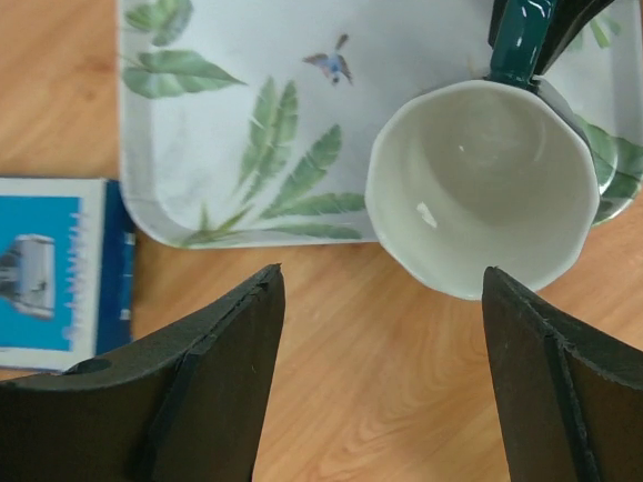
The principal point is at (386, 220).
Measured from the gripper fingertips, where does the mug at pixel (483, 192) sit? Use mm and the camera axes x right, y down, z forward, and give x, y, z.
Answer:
(39, -28, 38)
